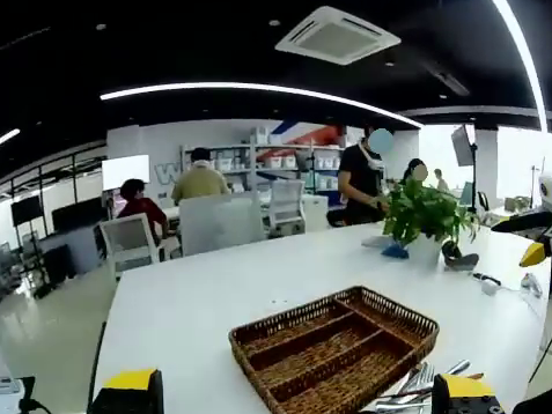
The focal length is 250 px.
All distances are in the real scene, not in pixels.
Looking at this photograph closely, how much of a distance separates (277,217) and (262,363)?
249.1 cm

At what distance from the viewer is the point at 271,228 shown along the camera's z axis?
282.2 centimetres

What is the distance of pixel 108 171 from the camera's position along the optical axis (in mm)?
2366

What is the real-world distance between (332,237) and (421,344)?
2.952 ft

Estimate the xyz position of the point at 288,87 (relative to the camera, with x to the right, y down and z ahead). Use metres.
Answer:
(0.150, -1.892, 3.513)

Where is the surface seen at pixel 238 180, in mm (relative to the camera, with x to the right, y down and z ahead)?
(-689, -495, 4534)

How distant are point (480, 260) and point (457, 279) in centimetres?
29.8

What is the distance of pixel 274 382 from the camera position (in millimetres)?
324

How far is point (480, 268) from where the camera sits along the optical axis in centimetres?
68.2

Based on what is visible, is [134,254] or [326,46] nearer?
[134,254]

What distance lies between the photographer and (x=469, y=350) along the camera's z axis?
31.4cm

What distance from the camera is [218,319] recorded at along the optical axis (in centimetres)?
53.9

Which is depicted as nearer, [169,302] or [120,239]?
[169,302]

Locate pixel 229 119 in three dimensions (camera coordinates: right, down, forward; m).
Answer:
(-0.916, -1.730, 4.538)

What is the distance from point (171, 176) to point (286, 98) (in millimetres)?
2499

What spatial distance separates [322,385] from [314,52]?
2.645 metres

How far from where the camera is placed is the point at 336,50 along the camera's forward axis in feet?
6.734

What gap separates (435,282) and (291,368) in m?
0.561

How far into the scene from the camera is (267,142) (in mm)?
4744

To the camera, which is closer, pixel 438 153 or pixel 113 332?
pixel 113 332

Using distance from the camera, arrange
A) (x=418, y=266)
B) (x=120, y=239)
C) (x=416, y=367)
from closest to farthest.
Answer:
1. (x=416, y=367)
2. (x=418, y=266)
3. (x=120, y=239)

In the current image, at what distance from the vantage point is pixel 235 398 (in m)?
0.299

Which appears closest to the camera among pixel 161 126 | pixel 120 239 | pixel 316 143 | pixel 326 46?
pixel 120 239
